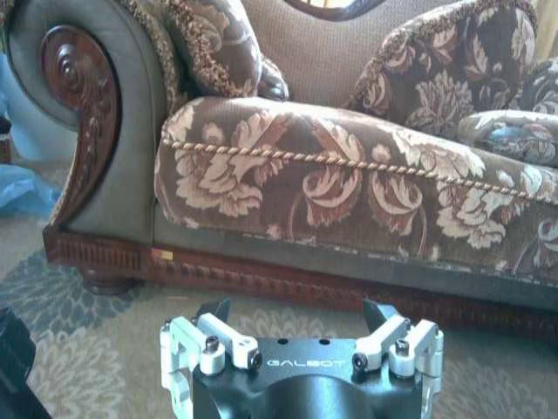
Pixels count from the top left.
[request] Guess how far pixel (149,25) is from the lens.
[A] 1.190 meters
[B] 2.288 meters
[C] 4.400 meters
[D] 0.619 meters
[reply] [D] 0.619 meters
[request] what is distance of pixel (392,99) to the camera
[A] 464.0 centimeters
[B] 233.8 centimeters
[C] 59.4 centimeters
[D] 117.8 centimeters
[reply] [D] 117.8 centimeters
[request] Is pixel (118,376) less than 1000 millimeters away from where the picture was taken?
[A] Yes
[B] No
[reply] [A] Yes
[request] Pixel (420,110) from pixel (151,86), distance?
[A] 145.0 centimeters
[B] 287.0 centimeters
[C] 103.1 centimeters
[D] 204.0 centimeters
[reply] [C] 103.1 centimeters
